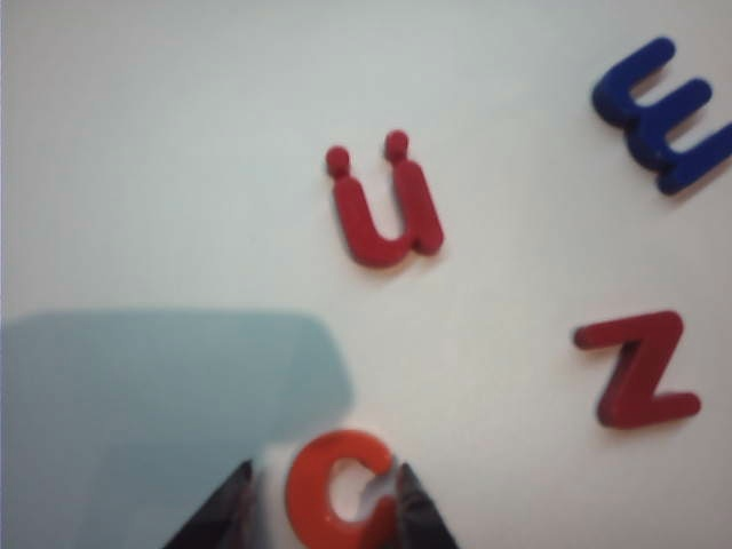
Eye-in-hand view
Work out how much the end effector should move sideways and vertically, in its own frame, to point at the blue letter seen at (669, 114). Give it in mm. 78 millimetres right / 53 millimetres up
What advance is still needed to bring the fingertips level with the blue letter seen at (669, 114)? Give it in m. about 0.061 metres
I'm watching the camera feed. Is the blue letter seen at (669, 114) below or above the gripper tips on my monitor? above
